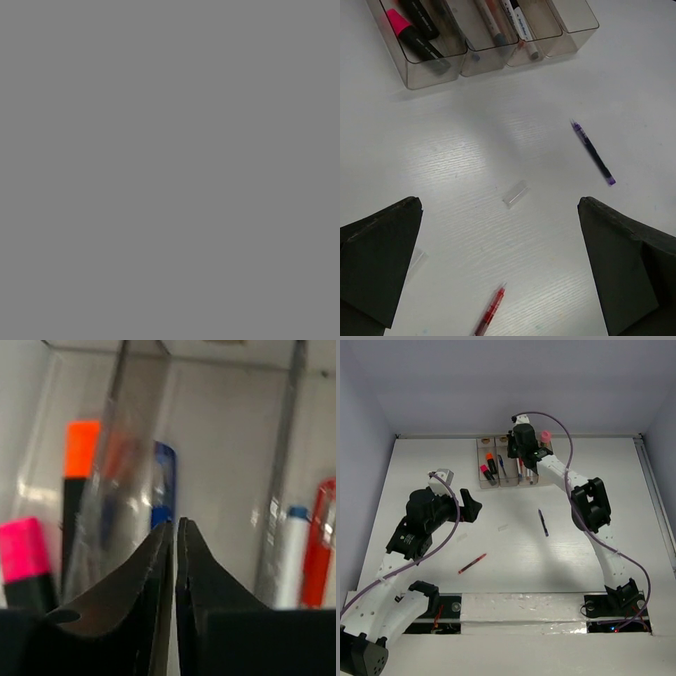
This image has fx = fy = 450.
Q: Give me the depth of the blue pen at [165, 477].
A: approximately 24.8 centimeters
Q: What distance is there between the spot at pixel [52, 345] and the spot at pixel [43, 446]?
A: approximately 6.3 centimeters
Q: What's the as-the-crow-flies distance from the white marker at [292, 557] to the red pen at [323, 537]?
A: approximately 2.0 centimeters
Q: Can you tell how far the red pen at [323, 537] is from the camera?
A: approximately 22.4 centimeters
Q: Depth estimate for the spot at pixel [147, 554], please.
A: approximately 11.1 centimeters
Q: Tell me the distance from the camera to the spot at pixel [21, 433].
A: approximately 27.0 centimeters
